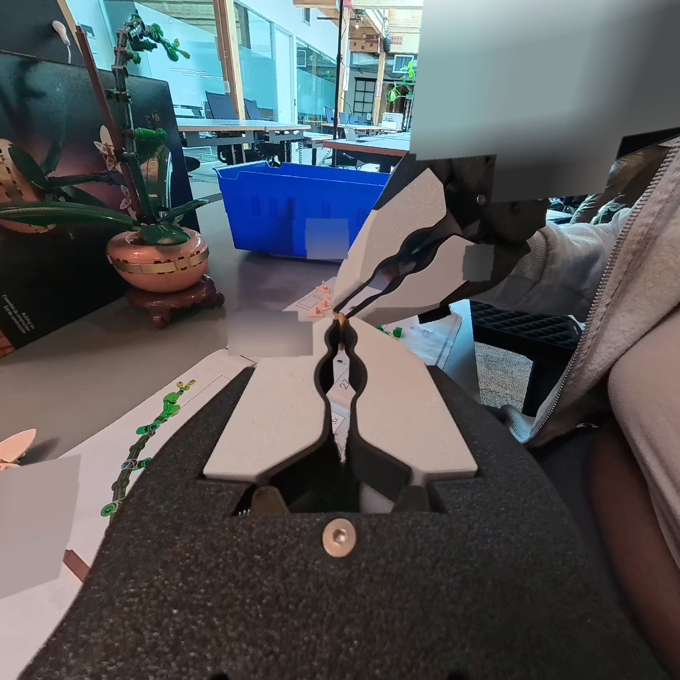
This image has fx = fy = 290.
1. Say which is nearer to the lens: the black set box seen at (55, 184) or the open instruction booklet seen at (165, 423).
the open instruction booklet
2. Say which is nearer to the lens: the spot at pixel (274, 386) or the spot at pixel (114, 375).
the spot at pixel (274, 386)
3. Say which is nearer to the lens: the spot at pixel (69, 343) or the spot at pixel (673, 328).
the spot at pixel (673, 328)
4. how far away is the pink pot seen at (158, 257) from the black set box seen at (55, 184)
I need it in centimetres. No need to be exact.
roughly 10 cm
